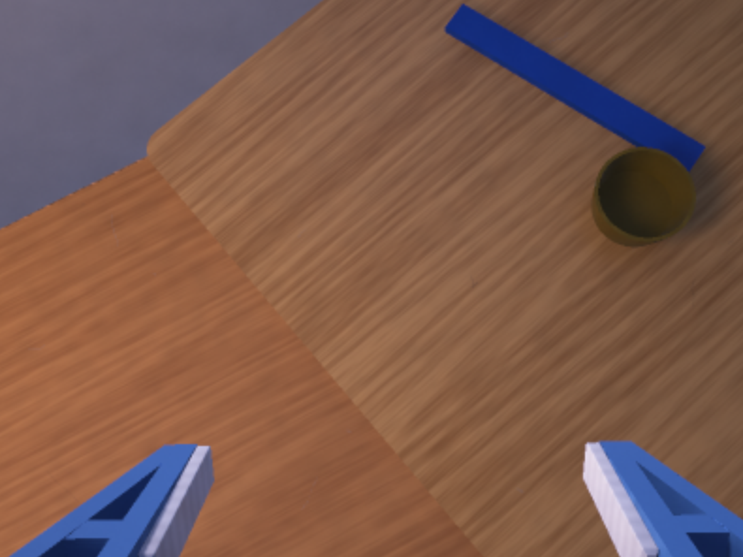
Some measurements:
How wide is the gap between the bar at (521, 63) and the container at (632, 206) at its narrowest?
0.9 cm
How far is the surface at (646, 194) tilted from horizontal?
0 deg
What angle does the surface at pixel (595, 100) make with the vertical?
89 deg
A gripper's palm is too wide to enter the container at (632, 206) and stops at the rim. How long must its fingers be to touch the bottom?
1.9 cm
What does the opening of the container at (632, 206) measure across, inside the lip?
4.5 cm
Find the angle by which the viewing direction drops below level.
76 deg
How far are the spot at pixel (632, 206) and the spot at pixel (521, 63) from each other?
9.8 cm
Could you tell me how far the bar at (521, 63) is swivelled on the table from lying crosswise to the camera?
36 deg
